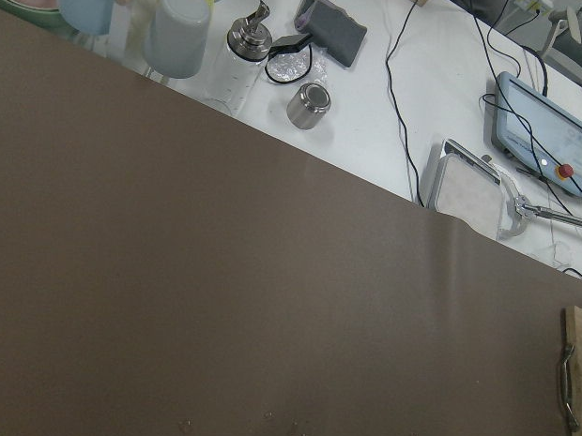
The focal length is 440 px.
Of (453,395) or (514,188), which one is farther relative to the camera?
(514,188)

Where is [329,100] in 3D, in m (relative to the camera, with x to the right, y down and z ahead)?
(0.060, -0.182, 0.678)

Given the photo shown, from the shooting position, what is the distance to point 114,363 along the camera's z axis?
380 millimetres

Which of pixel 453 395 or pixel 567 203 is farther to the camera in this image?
pixel 567 203

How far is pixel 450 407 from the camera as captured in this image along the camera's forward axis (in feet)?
1.67

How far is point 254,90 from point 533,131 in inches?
24.82

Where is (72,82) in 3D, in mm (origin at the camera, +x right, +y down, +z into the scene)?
(-227, -141, 454)

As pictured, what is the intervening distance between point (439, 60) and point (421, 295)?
60.4cm

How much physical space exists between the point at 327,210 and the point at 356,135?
26.0 centimetres

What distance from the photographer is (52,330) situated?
1.210ft

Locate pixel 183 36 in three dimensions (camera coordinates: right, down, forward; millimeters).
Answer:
(-120, -203, 486)

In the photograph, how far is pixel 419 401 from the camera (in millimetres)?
495

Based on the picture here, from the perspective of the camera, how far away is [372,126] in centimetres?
77.5

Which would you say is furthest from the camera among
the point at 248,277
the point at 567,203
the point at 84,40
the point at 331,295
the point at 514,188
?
the point at 567,203

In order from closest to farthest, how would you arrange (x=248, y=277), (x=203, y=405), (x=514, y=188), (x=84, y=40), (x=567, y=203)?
1. (x=203, y=405)
2. (x=248, y=277)
3. (x=84, y=40)
4. (x=514, y=188)
5. (x=567, y=203)

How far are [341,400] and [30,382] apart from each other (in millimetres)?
289

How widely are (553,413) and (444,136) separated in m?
0.50

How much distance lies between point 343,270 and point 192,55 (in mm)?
309

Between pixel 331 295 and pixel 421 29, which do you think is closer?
pixel 331 295

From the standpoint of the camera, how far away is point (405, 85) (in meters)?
0.86

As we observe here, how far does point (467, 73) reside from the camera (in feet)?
3.16

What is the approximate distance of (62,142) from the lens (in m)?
0.43

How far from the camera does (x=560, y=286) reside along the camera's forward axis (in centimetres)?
67.3
